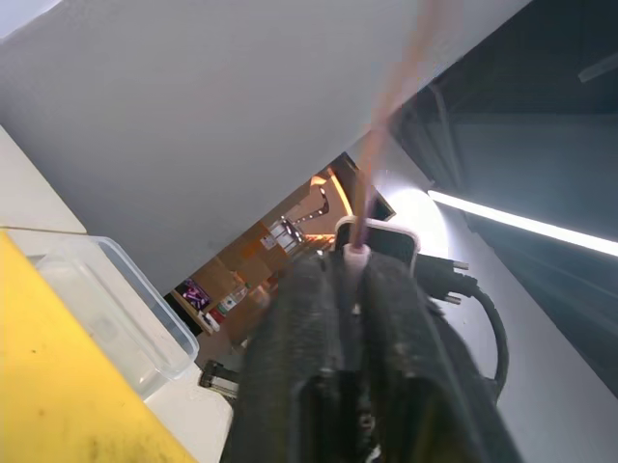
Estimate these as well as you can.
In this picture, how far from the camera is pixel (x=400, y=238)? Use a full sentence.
The depth of pixel (x=400, y=238) is 21.2 cm.

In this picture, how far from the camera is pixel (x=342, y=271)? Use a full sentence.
The depth of pixel (x=342, y=271) is 8.4 cm.

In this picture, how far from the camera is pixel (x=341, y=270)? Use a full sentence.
The depth of pixel (x=341, y=270) is 8.4 cm.

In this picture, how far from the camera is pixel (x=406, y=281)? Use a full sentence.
The depth of pixel (x=406, y=281) is 7.5 cm.

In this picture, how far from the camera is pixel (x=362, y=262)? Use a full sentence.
The depth of pixel (x=362, y=262) is 8.7 cm.

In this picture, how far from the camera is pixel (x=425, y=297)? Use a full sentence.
The depth of pixel (x=425, y=297) is 7.3 cm.

